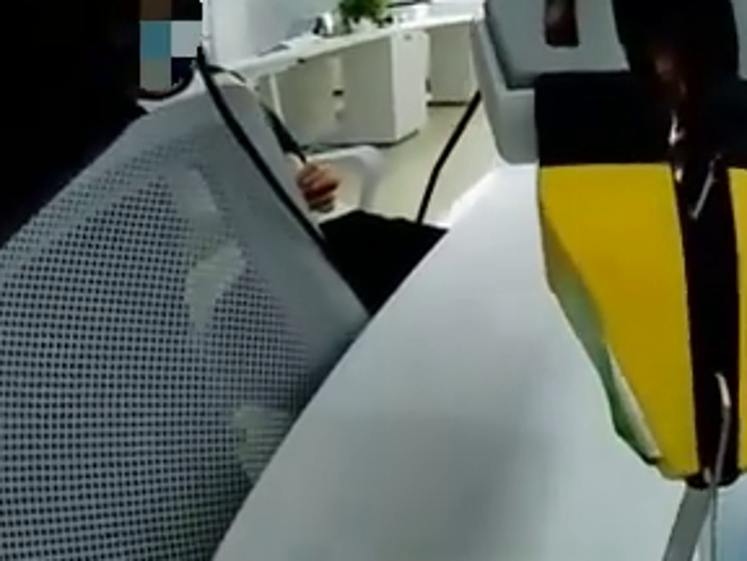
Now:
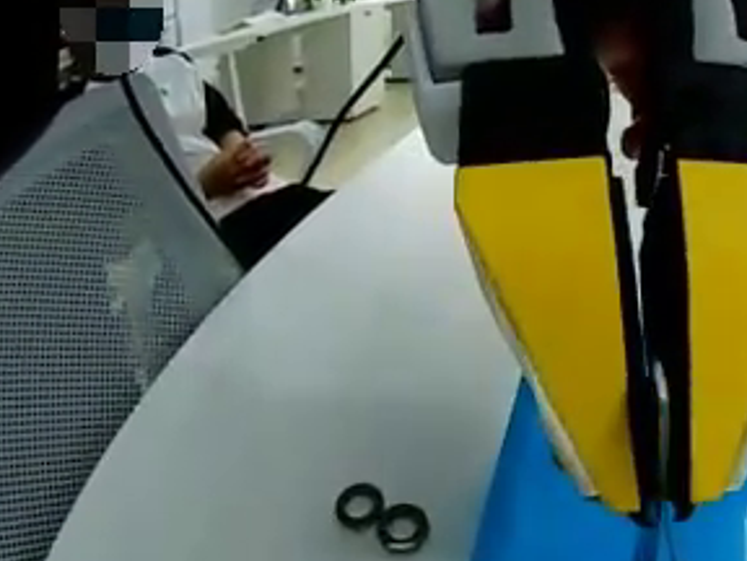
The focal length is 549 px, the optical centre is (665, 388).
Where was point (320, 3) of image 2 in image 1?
[358, 27]
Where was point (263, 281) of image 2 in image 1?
[396, 327]
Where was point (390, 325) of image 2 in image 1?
[571, 385]
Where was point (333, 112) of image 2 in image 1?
[380, 136]
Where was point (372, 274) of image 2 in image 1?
[529, 323]
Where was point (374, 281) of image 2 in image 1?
[535, 333]
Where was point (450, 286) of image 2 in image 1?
hidden
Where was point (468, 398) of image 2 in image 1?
hidden
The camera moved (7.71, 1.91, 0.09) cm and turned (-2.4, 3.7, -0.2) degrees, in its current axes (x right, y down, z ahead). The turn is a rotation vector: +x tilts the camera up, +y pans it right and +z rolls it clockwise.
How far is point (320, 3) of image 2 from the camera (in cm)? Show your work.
In image 1: (358, 27)
Lens distortion: too large to triangulate
Depth ≈ 229.7 cm
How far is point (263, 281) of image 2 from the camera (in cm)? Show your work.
In image 1: (396, 327)
Lens distortion: too large to triangulate
Depth ≈ 25.8 cm
